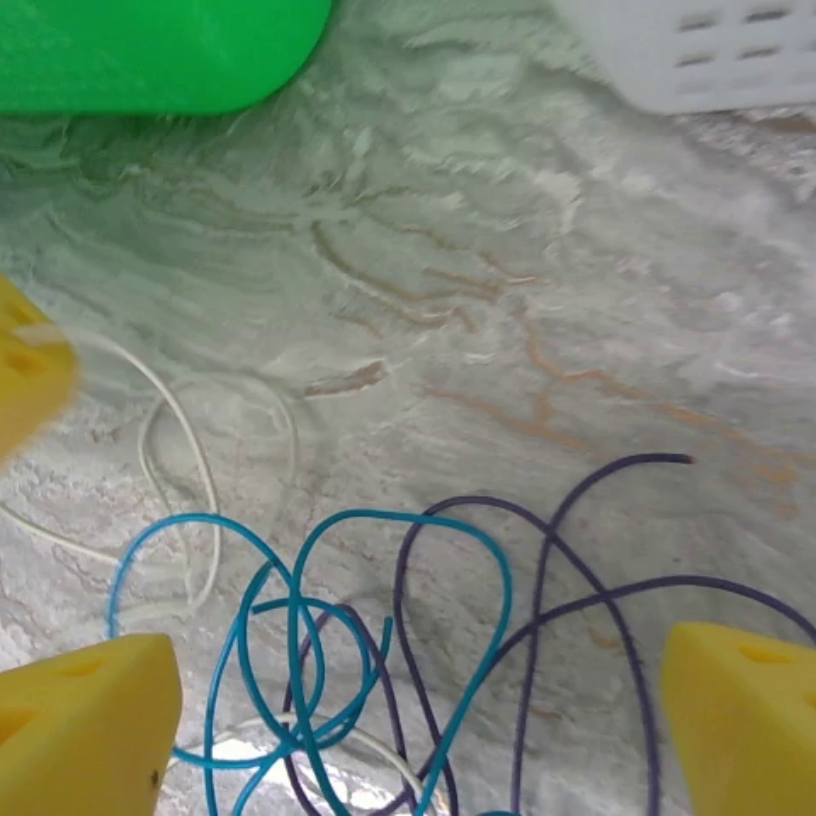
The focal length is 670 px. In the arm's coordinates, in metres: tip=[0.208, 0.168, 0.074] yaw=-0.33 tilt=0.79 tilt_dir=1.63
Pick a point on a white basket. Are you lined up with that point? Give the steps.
White basket: at (675, 55)
Spot straight below the gripper: (516, 635)
Offset right in the image: about 0.047 m
Offset up in the image: about 0.107 m
Image right, in the arm's axes = (cos(yaw), sin(yaw)) = (cos(-0.33), sin(-0.33)) = (0.946, -0.324)
Image up, in the arm's axes = (-sin(yaw), cos(yaw)) = (0.324, 0.946)
Move = offset right * image right + offset up * image up = 0.047 * (0.946, -0.324) + 0.107 * (0.324, 0.946) = (0.079, 0.086) m
Goal = tip + move = (0.208, 0.168) + (0.079, 0.086) = (0.287, 0.254) m
Length of the move = sqrt(0.079^2 + 0.086^2) = 0.117 m
Lined up (within 0.02 m)? 0.117 >= 0.02, so no
